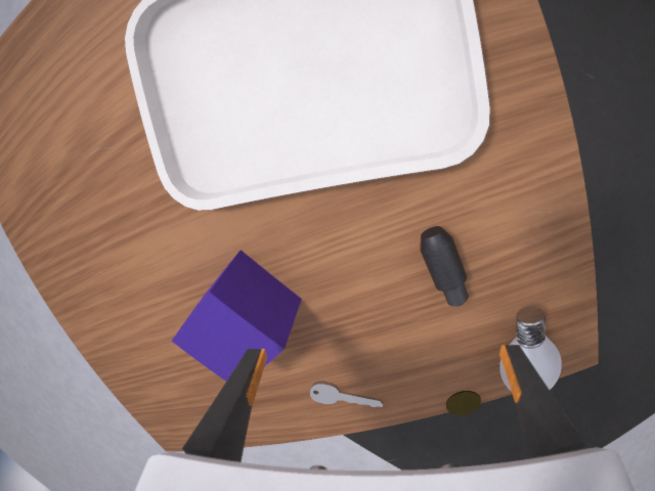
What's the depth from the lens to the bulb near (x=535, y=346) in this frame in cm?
18.3 centimetres
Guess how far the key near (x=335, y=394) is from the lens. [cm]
24.8 centimetres
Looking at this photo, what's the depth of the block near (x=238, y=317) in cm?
17.7 centimetres
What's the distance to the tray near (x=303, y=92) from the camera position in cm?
17.0 centimetres
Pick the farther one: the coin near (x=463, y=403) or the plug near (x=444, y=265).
the coin
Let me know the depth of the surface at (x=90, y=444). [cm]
189.0 centimetres
